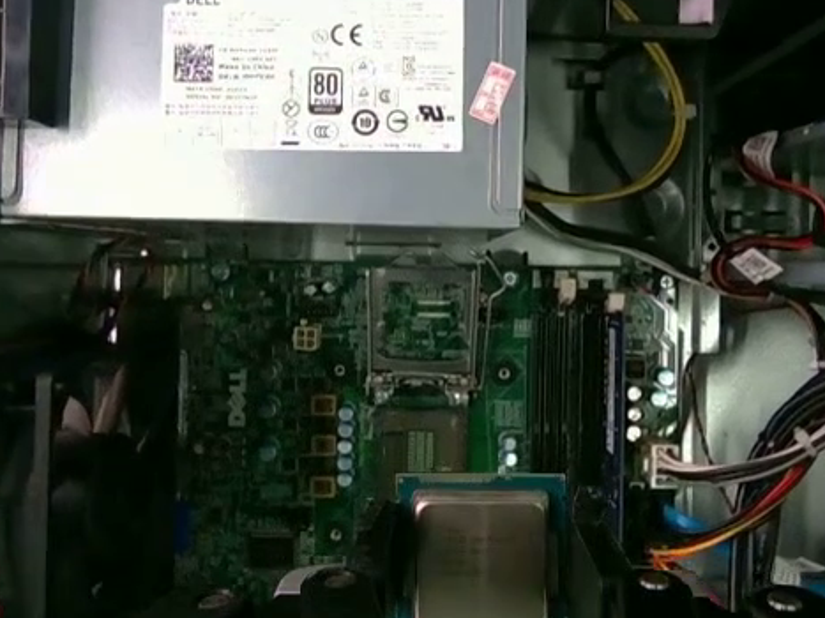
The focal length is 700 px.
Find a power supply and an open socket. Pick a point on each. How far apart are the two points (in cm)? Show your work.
Power supply: pixel (283, 67), depth ≈ 18.0 cm
Open socket: pixel (419, 324), depth ≈ 32.0 cm
Difference in the image plane ≈ 8.5 cm
Depth difference = 32.0 - 18.0 = 14.0 cm
Total distance = sqrt(difference in the image plane^2 + depth difference^2) = sqrt(8.5^2 + 14.0^2) = 16.4 cm
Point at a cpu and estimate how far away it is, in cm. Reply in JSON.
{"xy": [481, 558], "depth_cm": 15.1}
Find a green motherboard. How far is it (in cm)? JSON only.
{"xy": [264, 403], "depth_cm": 31.6}
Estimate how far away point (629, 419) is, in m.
0.310
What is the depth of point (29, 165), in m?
0.178
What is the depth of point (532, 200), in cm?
30.8
